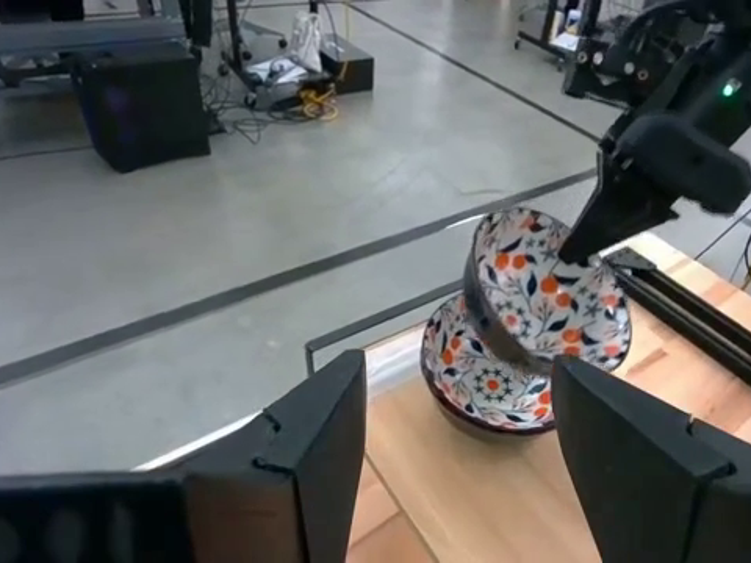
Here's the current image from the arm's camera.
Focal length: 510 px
How far forward of the tool tip is the bowl at x=488, y=393, along the tool axis? Approximately 9.4 in.
I need to center on the bowl at x=488, y=393. Shift left or right? Right.
